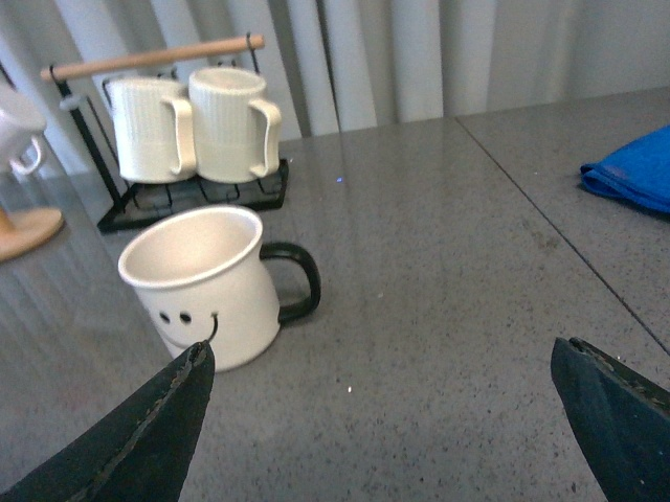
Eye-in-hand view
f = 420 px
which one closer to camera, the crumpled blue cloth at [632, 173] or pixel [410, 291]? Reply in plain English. Between the crumpled blue cloth at [632, 173] and pixel [410, 291], the one more in the foreground is pixel [410, 291].
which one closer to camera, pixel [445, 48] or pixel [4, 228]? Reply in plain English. Between pixel [445, 48] and pixel [4, 228], the one more in the foreground is pixel [4, 228].
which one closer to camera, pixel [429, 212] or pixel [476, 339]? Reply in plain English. Between pixel [429, 212] and pixel [476, 339], the one more in the foreground is pixel [476, 339].
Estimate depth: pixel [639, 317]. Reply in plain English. The photo places pixel [639, 317] at a depth of 0.282m.
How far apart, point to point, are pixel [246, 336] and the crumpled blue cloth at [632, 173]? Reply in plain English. Measured point to point, pixel [246, 336] and the crumpled blue cloth at [632, 173] are 0.387m apart.
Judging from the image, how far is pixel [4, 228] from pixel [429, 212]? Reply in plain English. The distance from pixel [4, 228] to pixel [429, 212] is 0.519m.
